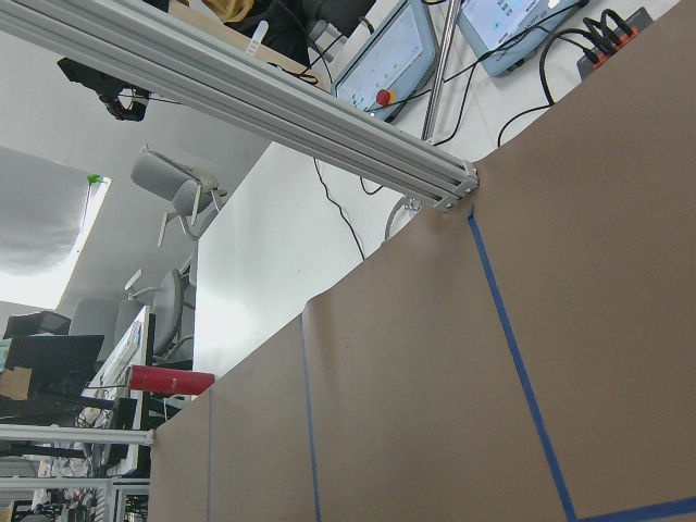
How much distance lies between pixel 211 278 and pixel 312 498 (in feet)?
3.272

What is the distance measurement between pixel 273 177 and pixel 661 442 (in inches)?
45.99

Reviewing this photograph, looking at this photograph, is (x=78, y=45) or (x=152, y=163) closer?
(x=78, y=45)

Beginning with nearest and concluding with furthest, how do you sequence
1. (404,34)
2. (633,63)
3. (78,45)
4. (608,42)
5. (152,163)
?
(78,45)
(633,63)
(608,42)
(404,34)
(152,163)

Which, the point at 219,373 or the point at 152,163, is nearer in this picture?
the point at 219,373

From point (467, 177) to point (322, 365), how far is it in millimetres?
387

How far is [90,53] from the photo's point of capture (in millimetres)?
408

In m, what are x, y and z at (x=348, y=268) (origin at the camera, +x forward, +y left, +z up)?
(0.999, 0.001, -0.017)

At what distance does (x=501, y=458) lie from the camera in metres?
0.509

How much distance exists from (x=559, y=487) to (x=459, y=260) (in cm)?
26.8

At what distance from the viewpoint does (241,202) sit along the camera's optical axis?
5.103 feet

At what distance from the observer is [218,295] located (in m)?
1.534

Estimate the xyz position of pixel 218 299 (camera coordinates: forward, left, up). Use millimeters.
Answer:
(1525, 398, -122)

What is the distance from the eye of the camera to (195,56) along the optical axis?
1.375 ft

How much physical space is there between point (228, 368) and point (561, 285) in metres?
1.036

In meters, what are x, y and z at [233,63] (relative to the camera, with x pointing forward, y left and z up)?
(0.432, 0.100, 0.168)

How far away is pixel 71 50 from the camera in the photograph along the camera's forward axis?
399 mm

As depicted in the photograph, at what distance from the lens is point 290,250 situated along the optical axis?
3.991 feet

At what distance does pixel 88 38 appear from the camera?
15.43 inches

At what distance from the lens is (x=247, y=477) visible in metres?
0.926

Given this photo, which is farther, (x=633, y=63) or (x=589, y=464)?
(x=633, y=63)

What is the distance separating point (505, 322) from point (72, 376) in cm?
207.6

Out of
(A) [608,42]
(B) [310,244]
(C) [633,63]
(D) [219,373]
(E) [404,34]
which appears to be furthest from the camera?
(D) [219,373]
